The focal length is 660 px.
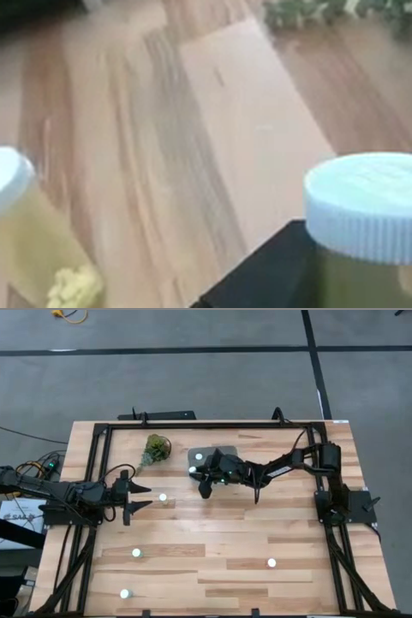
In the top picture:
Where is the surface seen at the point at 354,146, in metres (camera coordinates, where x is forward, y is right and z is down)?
(0.243, 0.056, -0.003)

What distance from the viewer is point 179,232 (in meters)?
0.24

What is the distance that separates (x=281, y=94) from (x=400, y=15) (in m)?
0.07

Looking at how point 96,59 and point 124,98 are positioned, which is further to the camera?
point 96,59

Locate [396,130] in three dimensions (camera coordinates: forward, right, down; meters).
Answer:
(0.241, 0.072, -0.009)

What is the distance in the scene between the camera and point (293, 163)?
9.81 inches

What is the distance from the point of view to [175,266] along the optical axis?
0.763 ft

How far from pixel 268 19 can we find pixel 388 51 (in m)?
0.07

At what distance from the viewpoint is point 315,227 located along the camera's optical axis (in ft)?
0.29

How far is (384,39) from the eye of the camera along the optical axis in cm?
28.8

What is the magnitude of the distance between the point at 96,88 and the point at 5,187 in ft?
0.51

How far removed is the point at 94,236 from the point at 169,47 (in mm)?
125

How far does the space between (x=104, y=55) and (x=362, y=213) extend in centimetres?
29.9

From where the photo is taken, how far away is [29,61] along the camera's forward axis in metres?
0.39

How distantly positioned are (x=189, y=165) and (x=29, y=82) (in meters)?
0.14

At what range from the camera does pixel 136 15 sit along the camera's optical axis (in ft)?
1.28

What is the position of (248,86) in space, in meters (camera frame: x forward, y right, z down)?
(0.298, 0.020, -0.031)

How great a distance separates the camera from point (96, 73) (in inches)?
13.95

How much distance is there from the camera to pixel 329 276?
89 mm
